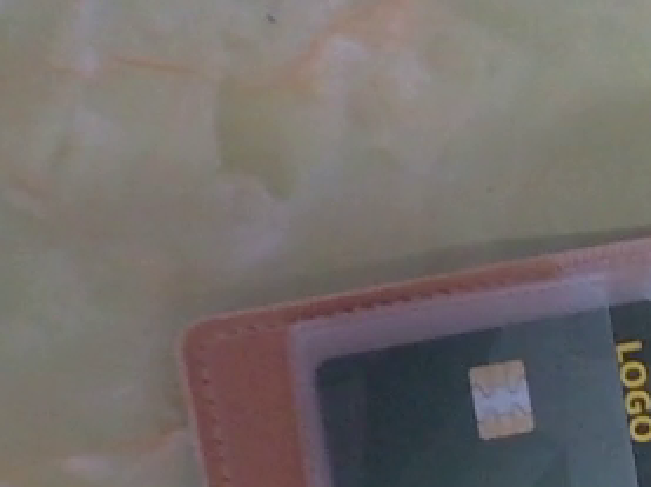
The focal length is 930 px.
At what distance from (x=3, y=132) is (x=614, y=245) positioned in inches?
3.86

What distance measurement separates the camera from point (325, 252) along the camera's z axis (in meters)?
0.147

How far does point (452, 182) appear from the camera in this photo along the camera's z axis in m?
0.150

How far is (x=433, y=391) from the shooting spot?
137 mm

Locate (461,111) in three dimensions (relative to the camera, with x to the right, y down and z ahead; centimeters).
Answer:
(2.2, -2.1, 15.1)

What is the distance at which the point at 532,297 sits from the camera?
14.1cm

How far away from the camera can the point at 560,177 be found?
151mm

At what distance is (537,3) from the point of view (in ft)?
0.506

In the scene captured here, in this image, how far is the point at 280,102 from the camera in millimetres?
150

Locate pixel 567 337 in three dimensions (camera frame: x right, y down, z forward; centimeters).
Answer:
(3.7, 1.4, 13.9)

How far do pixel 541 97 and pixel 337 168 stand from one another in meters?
0.035

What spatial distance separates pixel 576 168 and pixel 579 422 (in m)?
0.041

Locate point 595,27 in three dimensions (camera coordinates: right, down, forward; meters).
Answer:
(0.044, -0.035, 0.154)

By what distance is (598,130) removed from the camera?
15.2cm

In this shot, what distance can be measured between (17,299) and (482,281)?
0.072m

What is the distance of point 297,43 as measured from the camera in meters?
0.151

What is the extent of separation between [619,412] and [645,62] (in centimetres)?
5.8
